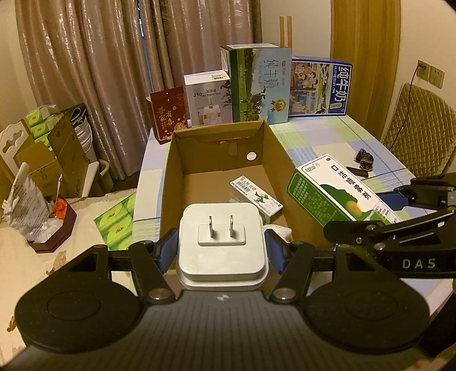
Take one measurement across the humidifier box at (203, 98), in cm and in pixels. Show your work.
True span ≈ 13.5 cm
Endpoints: (186, 100), (231, 95)
Apparent span = sqrt((231 - 186)^2 + (100 - 95)^2) = 45 px
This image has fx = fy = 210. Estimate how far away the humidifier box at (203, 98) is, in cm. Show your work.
Depth = focal length * true span / apparent span = 210 * 13.5 / 45 = 63.0 cm
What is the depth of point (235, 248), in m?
0.126
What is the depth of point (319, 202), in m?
0.165
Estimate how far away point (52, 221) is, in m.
0.710
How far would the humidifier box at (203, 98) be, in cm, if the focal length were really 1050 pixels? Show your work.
Depth = focal length * true span / apparent span = 1050 * 13.5 / 45 = 315.0 cm
